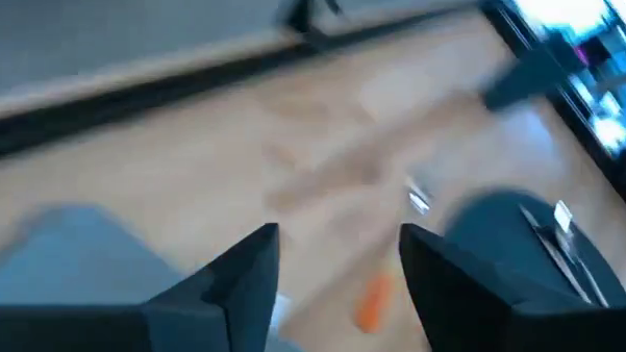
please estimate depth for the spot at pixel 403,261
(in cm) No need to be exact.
Roughly 10 cm.

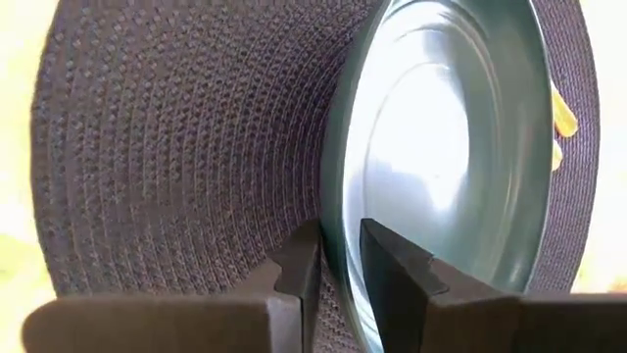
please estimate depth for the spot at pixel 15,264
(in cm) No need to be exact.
Roughly 12 cm.

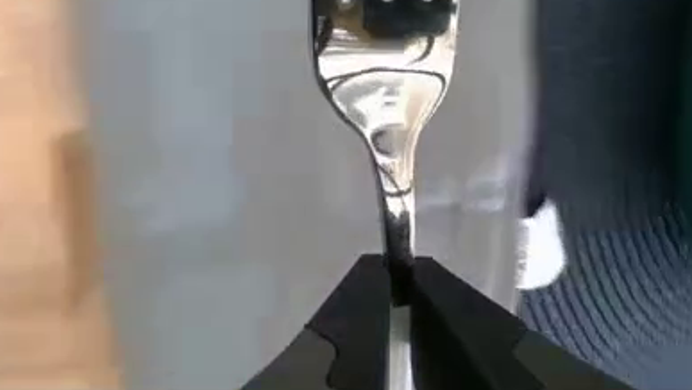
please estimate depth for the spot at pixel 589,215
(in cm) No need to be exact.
Roughly 21 cm.

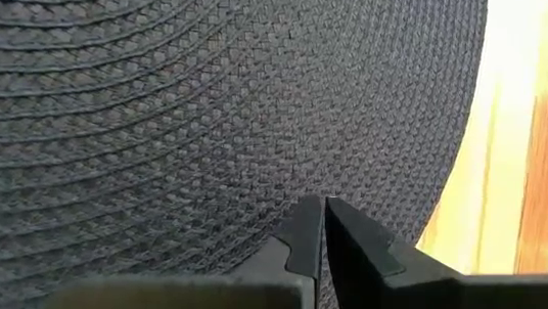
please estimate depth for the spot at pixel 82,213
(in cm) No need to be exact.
Roughly 9 cm.

